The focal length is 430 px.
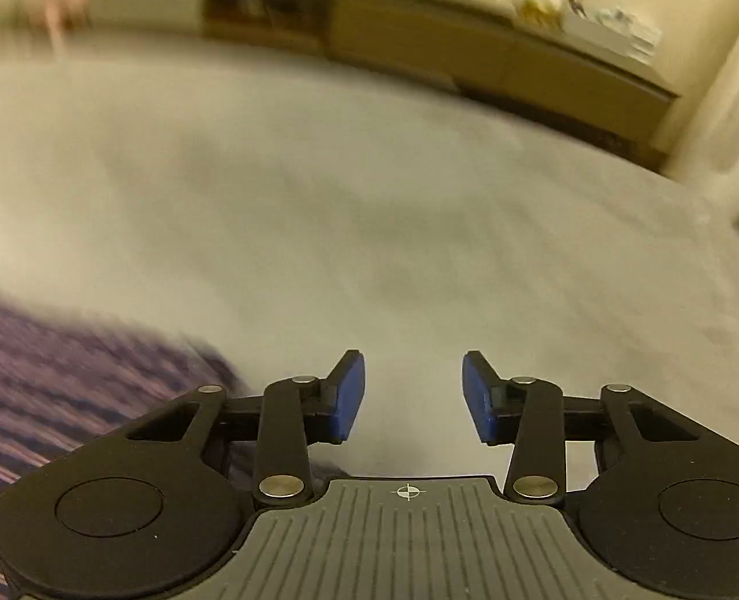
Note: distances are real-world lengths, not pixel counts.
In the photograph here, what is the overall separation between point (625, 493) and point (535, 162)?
0.38 m

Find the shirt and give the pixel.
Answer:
(47, 380)

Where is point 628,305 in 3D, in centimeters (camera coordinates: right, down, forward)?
(17.9, 0.6, 26.2)

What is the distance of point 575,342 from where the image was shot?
237mm

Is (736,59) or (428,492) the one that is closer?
(428,492)

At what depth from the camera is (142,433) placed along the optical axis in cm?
7.6

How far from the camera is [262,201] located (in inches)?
11.50

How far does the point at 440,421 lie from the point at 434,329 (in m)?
0.06

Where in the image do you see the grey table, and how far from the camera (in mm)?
[404, 201], 309 mm

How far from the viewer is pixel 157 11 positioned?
1.18 meters

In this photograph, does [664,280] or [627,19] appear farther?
[627,19]

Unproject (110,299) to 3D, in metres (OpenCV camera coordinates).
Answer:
(-0.153, 0.002, 0.221)

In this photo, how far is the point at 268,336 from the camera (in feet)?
0.72

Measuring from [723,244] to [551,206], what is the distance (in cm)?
21.9

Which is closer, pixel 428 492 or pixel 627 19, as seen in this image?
pixel 428 492

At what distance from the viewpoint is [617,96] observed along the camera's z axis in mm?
1162

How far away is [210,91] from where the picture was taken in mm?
401

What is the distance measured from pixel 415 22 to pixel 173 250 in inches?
47.97

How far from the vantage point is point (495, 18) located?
1.10 metres
